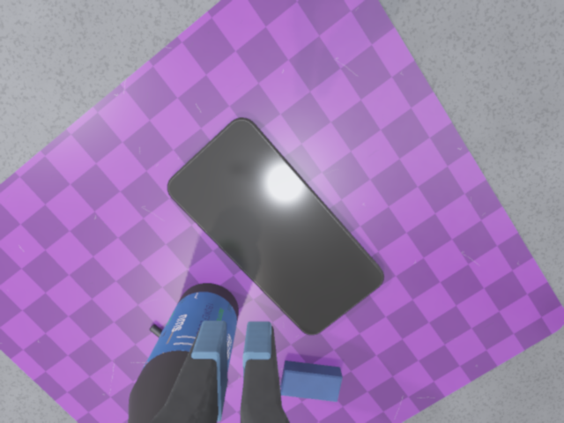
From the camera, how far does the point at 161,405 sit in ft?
0.540

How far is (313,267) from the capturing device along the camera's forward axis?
0.261 meters

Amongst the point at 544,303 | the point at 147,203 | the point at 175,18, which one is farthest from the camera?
the point at 544,303

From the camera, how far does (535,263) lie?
10.69 inches

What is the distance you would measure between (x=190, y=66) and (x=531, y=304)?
0.297m

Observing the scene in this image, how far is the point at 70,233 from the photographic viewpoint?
26.1 cm

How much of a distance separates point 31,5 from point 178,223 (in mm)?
160

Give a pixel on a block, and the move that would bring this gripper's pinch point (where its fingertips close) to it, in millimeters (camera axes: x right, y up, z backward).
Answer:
(311,381), offset (35, -86, -171)

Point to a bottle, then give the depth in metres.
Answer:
(178, 346), 0.196 metres

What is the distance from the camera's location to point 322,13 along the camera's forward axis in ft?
0.751

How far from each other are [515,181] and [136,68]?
0.265 meters

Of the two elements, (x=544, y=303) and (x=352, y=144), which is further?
(x=544, y=303)

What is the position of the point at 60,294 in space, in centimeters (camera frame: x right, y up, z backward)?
(-16.2, -6.1, -27.3)

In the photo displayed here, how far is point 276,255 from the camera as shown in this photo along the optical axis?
0.259 m

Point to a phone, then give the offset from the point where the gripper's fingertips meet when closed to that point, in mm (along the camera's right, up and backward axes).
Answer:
[275,227], offset (8, 29, -147)

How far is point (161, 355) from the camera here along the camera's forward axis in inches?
7.53

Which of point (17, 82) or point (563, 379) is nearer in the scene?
point (17, 82)

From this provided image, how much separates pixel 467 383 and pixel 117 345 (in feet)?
0.903

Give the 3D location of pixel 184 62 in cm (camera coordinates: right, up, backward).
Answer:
(-6.1, 9.4, -23.5)

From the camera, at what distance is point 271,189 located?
247 mm
